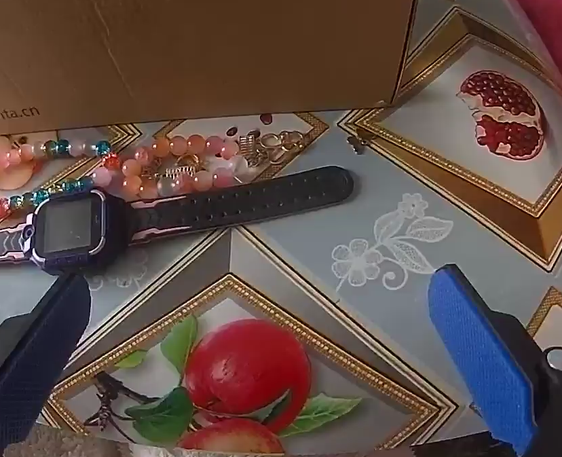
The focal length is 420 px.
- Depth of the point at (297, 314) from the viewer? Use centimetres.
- 17.5 centimetres
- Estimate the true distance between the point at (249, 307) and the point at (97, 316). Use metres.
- 0.071 metres
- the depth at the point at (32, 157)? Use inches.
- 8.5 inches
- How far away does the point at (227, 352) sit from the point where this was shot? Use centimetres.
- 17.0 centimetres
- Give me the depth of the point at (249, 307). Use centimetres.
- 17.7 centimetres
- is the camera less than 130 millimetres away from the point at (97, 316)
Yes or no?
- no
